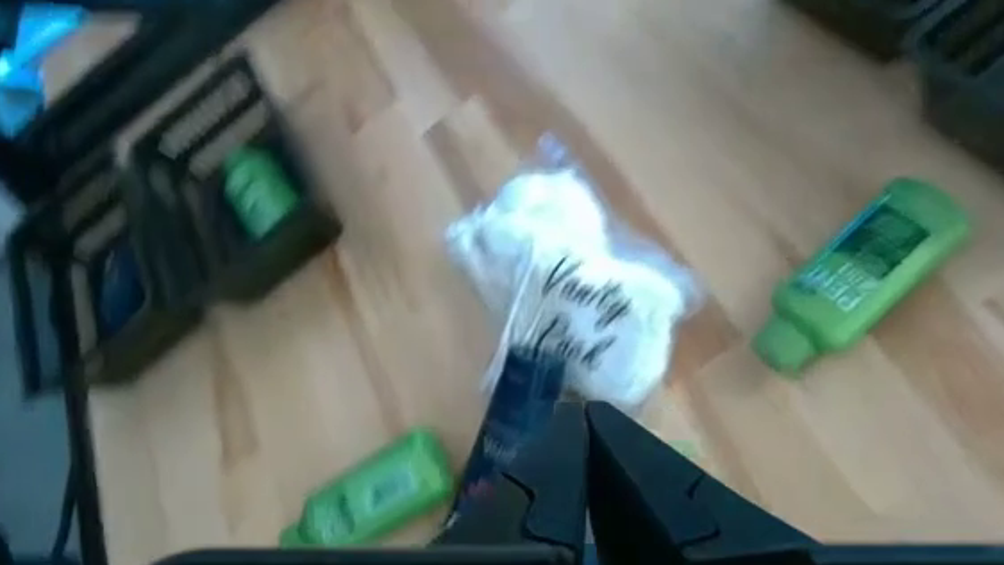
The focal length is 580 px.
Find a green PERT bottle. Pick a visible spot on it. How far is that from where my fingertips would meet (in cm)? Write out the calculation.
Where the fingertips would meet: pixel (592, 420), depth ~ 10.9 cm
Green PERT bottle: pixel (908, 231), depth ~ 23.8 cm
Ahead = object depth - fingertip depth = 23.8 - 10.9 = 12.9 cm
Right of the fingertips ~ 14.4 cm
Down from the fingertips ~ -5.6 cm
Total distance = sqrt(ahead**2 + right**2 + down**2) = sqrt(12.9**2 + 14.4**2 + (-5.6)**2) = 20.1 cm
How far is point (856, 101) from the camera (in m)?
0.287
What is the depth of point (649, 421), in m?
0.276
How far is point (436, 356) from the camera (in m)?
0.328
